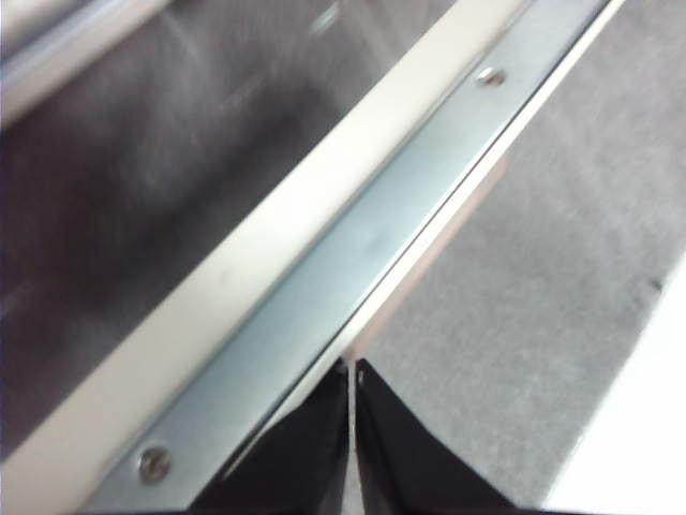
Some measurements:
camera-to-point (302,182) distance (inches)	4.7
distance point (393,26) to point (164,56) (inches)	4.8
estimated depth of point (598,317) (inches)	10.7
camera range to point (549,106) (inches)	11.3
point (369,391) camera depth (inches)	3.9
